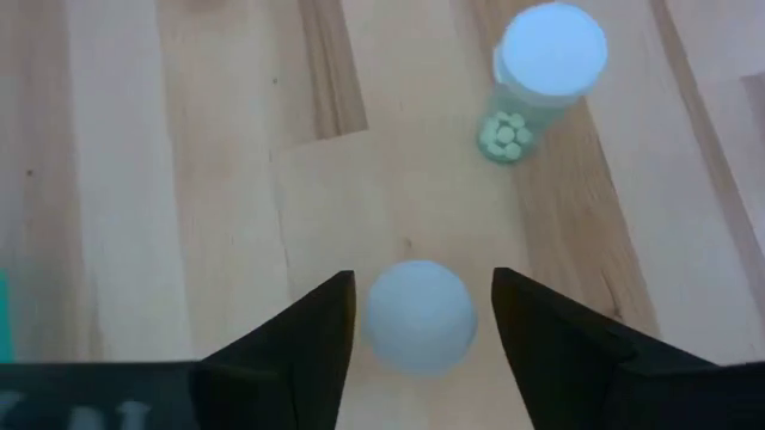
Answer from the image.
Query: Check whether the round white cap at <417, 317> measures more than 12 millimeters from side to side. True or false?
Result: true
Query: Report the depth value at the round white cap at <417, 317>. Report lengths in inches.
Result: 3.5 inches
